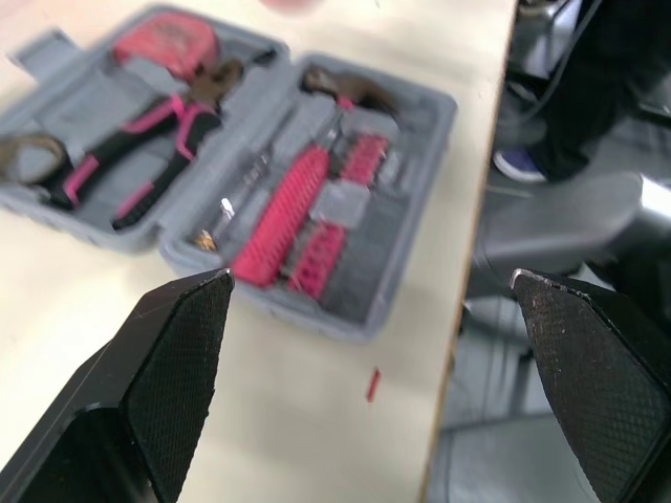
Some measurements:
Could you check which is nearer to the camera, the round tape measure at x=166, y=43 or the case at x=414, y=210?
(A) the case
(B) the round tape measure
A
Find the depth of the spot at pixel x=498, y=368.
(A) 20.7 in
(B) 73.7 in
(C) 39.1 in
C
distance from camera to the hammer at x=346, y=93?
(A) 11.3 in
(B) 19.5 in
A
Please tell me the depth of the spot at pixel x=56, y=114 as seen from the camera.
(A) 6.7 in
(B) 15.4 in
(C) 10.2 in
C
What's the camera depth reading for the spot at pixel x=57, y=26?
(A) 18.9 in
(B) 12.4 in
B
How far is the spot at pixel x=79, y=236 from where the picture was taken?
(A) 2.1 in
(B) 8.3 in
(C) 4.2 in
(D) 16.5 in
B
